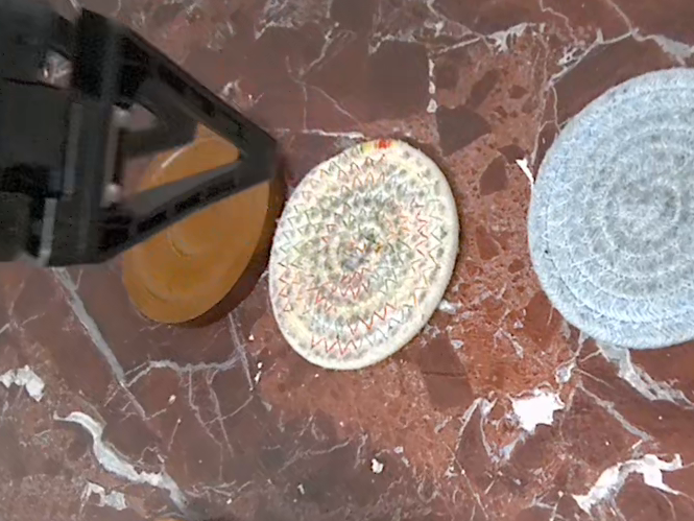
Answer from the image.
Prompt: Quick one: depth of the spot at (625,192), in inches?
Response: Close to 10.3 in.

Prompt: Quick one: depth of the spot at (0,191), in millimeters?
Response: Somewhere near 219 mm.

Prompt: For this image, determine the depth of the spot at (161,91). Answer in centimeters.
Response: Somewhere near 24.1 cm.

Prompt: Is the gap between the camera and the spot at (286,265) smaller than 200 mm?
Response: no

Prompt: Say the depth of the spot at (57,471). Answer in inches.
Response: Approximately 17.6 in.

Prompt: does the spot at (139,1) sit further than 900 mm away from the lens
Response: no

